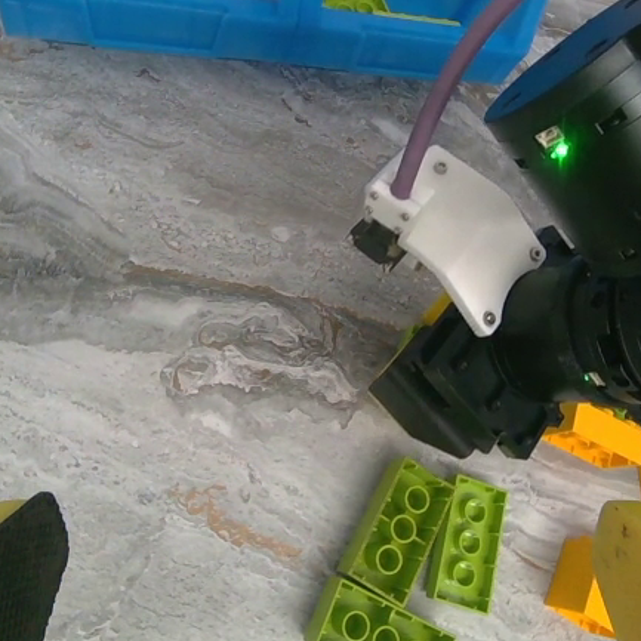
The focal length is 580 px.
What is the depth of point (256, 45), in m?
0.34
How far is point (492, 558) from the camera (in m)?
0.30
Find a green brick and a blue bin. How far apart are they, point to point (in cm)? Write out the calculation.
Green brick: at (398, 529), depth ≈ 29.0 cm
Blue bin: at (46, 3), depth ≈ 28.9 cm
Offset across the image ≈ 31.8 cm
Depth offset = 29.0 - 28.9 = 0.1 cm
Straight-line distance = sqrt(offset across the image^2 + depth offset^2) = sqrt(31.8^2 + 0.1^2) = 31.8 cm
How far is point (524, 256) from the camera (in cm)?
23.8
